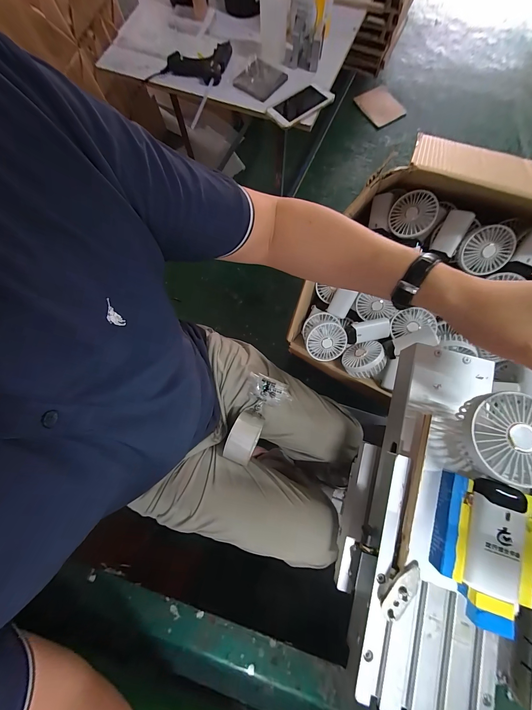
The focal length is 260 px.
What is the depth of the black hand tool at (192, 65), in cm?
65.5
